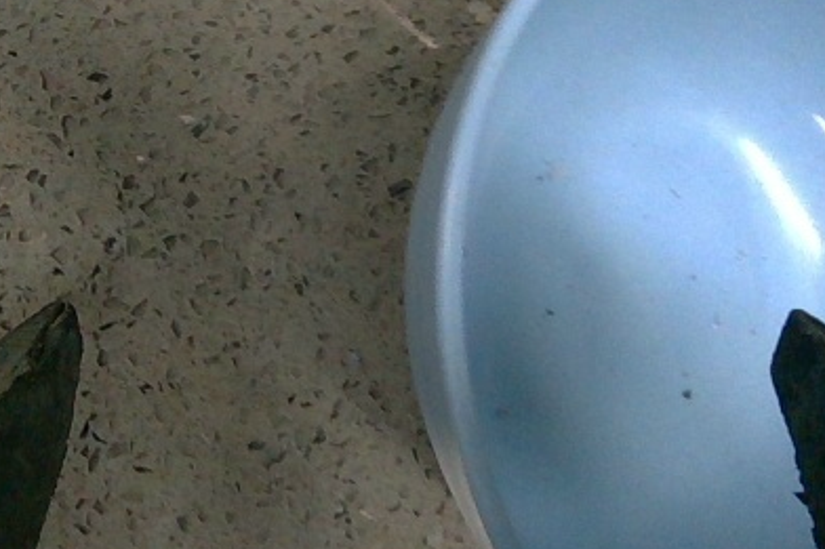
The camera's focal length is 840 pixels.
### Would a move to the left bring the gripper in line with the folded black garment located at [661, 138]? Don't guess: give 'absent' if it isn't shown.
absent

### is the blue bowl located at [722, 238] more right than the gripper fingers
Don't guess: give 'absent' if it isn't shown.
Yes

